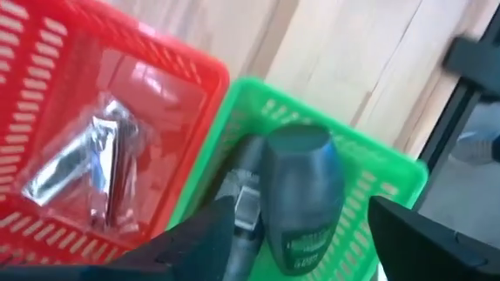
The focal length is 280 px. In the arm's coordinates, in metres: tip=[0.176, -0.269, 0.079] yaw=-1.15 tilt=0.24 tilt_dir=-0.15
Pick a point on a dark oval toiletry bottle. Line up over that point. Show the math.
Dark oval toiletry bottle: pixel (300, 197)
Where the gripper would land: (293, 189)
Error right in the image ≈ 0.003 m
Error up in the image ≈ -0.005 m
Image right, in the arm's axes = (cos(yaw), sin(yaw)) = (cos(-1.15), sin(-1.15)) = (0.408, -0.913)
Image up, in the arm's axes = (-sin(yaw), cos(yaw)) = (0.913, 0.408)
Move = error right × image right + error up × image up = 0.003 × (0.408, -0.913) + (-0.005) × (0.913, 0.408) = (-0.003, -0.005) m
Goal = tip + move = (0.176, -0.269) + (-0.003, -0.005) = (0.173, -0.274) m
Length of the move = √((-0.003)² + (-0.005)²) = 0.006 m
Lined up to begin with (within 0.02 m)? 0.006 < 0.02, so yes
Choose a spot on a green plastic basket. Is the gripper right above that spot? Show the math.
Green plastic basket: pixel (383, 187)
Where the gripper would land: (293, 189)
Error right in the image ≈ 0.055 m
Error up in the image ≈ -0.006 m
Image right, in the arm's axes = (cos(yaw), sin(yaw)) = (cos(-1.15), sin(-1.15)) = (0.408, -0.913)
Image up, in the arm's axes = (-sin(yaw), cos(yaw)) = (0.913, 0.408)
Move = error right × image right + error up × image up = 0.055 × (0.408, -0.913) + (-0.006) × (0.913, 0.408) = (0.017, -0.053) m
Goal = tip + move = (0.176, -0.269) + (0.017, -0.053) = (0.193, -0.322) m
Length of the move = √(0.017² + (-0.053)²) = 0.056 m
Lined up (within 0.02 m)? 0.056 ≥ 0.02, so no
